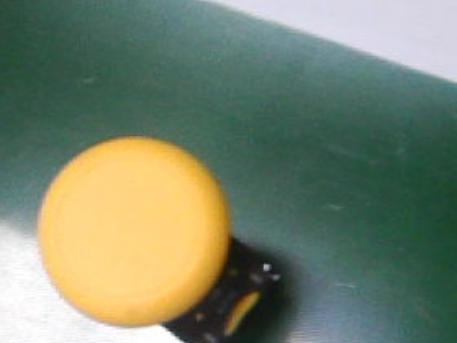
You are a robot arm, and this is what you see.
Prompt: For my lab report, what is the width of the yellow-capped button? In meters, please. Roughly is fine.
Response: 0.04 m

Prompt: What's the camera's distance to the yellow-capped button? In meters, please. Roughly is fine.
Response: 0.15 m

